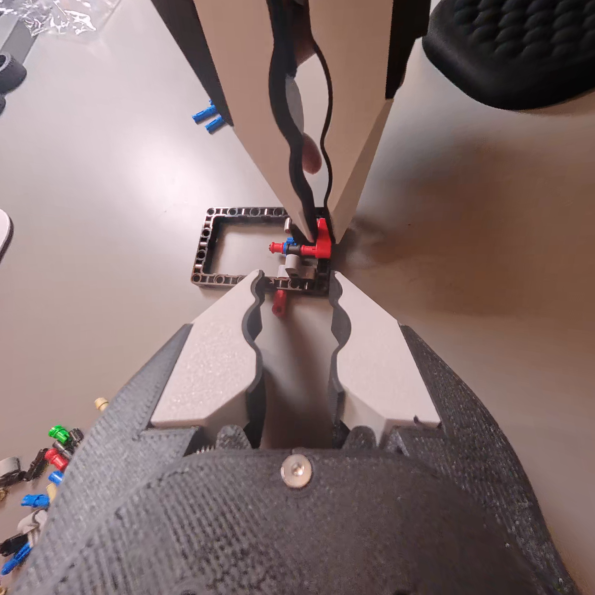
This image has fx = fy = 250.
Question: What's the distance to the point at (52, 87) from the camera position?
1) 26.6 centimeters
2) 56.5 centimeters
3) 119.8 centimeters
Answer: 1

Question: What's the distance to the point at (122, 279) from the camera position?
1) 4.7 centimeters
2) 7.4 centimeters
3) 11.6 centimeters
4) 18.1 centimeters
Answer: 4

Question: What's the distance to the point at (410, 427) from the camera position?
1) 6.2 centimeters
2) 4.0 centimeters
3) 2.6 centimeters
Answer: 1

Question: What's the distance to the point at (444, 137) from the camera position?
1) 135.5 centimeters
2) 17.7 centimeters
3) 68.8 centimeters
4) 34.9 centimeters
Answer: 2

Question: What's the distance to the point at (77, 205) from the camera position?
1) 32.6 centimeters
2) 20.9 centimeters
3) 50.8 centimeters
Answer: 2

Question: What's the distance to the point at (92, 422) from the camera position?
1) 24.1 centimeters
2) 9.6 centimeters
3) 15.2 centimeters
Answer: 3

